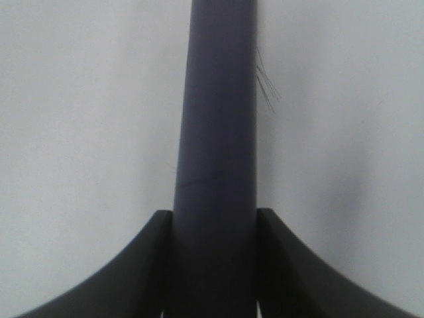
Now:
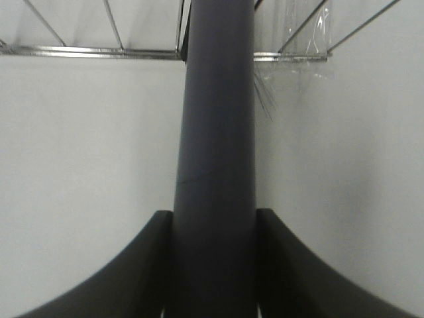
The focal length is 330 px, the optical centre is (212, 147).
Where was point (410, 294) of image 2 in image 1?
[357, 171]
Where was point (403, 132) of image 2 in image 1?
[364, 13]
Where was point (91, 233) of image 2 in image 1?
[47, 68]
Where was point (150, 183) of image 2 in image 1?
[110, 28]
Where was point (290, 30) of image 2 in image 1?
out of view
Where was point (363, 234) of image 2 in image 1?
[316, 107]
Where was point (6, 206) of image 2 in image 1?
out of view
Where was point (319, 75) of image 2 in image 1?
out of view
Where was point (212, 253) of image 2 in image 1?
moved
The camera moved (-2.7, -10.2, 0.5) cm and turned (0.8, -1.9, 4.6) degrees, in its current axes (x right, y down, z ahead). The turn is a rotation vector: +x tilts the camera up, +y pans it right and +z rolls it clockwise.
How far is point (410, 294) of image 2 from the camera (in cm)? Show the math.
In image 1: (357, 171)
Lens distortion: small
Without the rotation = (357, 171) rotated by (-0.8, 1.9, -4.6) degrees = (372, 164)
Shift in y = 164 - 294 = -130 px
Pixels from centre = 164 - 147 = 17 px
Depth = (focal length * move down - pixels from centre * move ahead) / shift = (330 * (-10.2) - 17 * 0.5) / (-130) = (-3366 - 8.5) / (-130) = -3374.5 / (-130) = 26.0 cm
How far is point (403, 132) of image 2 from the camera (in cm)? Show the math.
In image 1: (364, 13)
Lens distortion: small
Without the rotation = (364, 13) rotated by (-0.8, 1.9, -4.6) degrees = (365, 4)
Shift in y = 4 - 132 = -128 px
Pixels from centre = 4 - 147 = -143 px
Depth = (focal length * move down - pixels from centre * move ahead) / shift = (330 * (-10.2) - (-143) * 0.5) / (-128) = (-3366 - (-71.5)) / (-128) = -3294.5 / (-128) = 25.7 cm
